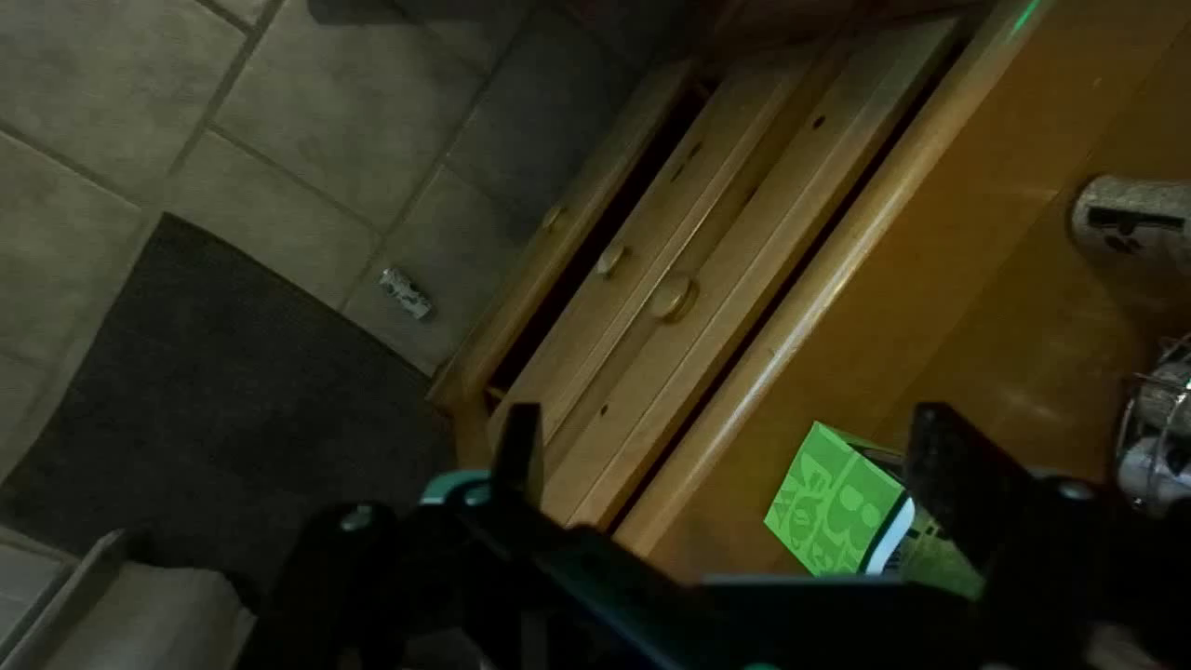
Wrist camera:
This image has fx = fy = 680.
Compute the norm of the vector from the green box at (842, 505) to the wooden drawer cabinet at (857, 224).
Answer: 15.7 cm
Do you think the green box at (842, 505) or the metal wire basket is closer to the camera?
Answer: the green box
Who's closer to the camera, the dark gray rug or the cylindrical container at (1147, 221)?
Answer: the cylindrical container
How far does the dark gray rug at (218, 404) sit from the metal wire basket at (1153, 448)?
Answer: 129.0 cm
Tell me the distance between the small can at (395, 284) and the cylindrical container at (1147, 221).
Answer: 107.0 cm
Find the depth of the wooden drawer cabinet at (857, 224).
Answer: 38.9 cm
